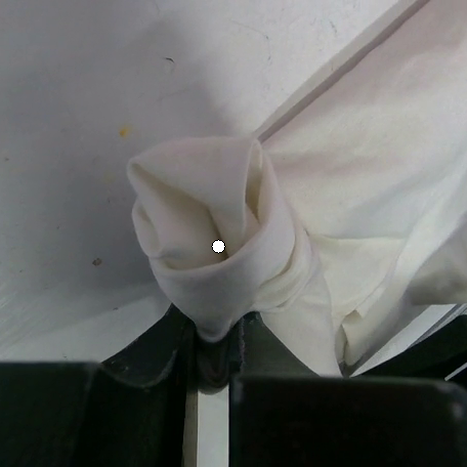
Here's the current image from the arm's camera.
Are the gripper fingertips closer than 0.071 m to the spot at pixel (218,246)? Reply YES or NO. YES
